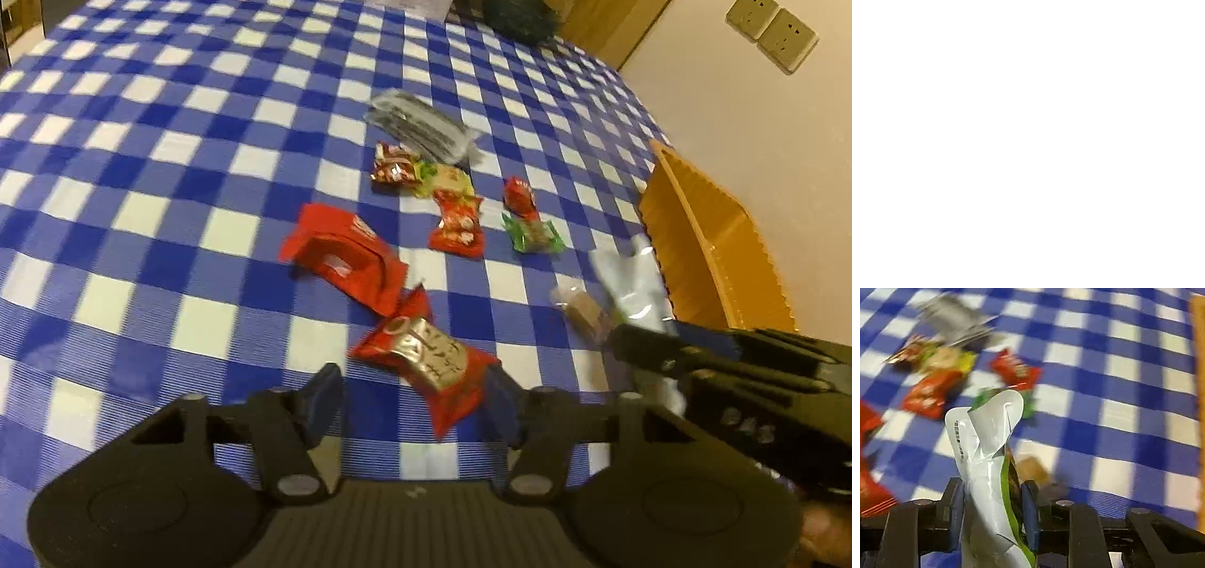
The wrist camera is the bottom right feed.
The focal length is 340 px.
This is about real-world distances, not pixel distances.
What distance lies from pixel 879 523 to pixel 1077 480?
163 mm

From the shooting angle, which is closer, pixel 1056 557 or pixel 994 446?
pixel 994 446

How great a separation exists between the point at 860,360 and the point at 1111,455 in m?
0.23

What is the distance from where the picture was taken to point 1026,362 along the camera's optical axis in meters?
0.30

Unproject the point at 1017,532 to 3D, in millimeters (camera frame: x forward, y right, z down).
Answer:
(123, -5, 39)

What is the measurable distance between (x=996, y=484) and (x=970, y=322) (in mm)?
202

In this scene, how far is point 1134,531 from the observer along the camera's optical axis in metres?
0.08

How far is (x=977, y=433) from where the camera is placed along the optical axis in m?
0.15

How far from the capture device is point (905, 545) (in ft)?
0.23

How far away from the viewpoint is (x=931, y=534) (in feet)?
0.29

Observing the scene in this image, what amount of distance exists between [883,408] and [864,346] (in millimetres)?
87

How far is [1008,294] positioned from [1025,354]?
103 mm

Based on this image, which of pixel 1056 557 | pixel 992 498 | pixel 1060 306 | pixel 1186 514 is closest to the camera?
pixel 992 498

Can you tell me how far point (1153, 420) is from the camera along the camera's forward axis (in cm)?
26.7

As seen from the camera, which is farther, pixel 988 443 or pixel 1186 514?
pixel 1186 514

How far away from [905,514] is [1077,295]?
34.4 cm

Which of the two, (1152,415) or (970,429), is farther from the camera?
(1152,415)

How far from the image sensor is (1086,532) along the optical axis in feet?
0.27

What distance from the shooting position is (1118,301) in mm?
369

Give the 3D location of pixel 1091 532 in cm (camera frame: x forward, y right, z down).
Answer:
(8.1, 1.5, 2.5)

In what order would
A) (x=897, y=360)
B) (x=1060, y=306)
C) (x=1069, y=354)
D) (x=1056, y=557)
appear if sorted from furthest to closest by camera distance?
(x=1060, y=306)
(x=1069, y=354)
(x=897, y=360)
(x=1056, y=557)

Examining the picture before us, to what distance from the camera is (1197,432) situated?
26.3 cm

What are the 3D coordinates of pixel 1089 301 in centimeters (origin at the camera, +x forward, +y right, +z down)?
(36.2, 6.5, -13.8)
